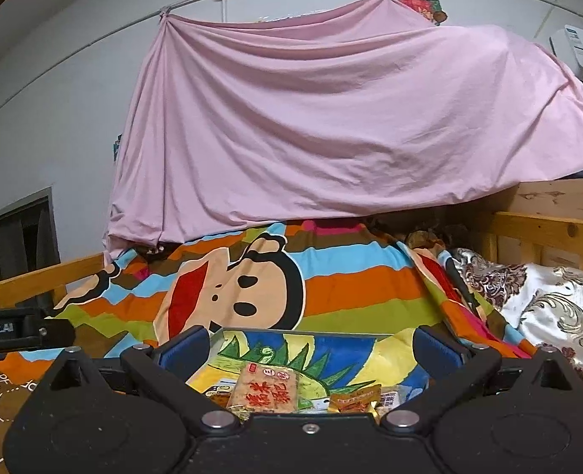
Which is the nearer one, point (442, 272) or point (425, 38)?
point (442, 272)

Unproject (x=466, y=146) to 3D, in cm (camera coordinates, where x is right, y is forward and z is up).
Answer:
(39.3, 61.9, 21.1)

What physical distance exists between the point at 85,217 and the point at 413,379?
1.428 m

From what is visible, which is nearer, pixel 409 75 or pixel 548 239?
pixel 548 239

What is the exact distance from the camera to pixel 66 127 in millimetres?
1195

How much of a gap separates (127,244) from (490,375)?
95.9 centimetres

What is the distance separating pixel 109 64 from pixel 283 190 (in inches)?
44.86

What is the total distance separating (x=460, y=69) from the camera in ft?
1.960

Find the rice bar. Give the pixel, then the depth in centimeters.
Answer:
[266,385], 34.0 centimeters

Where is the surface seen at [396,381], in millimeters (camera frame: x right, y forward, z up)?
(134, 363, -187)

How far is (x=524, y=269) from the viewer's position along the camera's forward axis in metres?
0.418

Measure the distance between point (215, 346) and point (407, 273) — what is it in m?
0.384

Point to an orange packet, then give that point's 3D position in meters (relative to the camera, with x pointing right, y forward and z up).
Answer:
[356, 400], at (0.067, 0.298, -0.173)

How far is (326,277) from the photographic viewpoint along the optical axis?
0.615 metres

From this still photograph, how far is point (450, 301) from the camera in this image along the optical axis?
44.0 cm

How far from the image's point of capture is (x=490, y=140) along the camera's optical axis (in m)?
0.589

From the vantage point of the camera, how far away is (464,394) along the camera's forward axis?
0.060 meters

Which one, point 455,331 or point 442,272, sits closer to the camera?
point 455,331

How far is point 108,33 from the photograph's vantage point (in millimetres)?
1123
